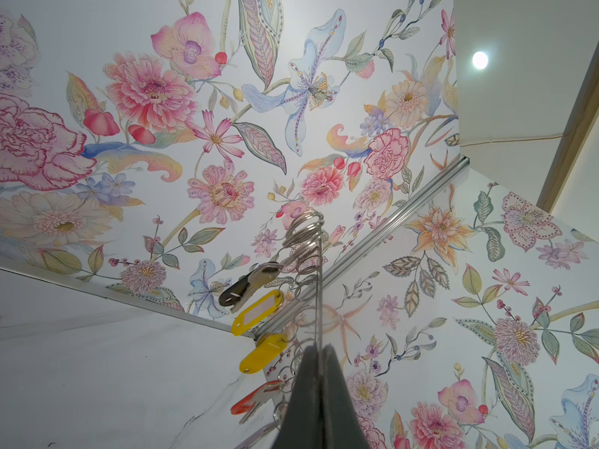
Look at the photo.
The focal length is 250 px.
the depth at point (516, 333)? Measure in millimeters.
Somewhere near 595 mm.

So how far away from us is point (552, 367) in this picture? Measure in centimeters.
Close to 53.9 cm.

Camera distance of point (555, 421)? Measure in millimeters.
Roughly 504 mm from the viewpoint.

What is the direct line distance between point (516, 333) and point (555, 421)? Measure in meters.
Best guess: 0.164 m.

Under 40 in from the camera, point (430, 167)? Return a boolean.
True

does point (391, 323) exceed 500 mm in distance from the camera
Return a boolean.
True

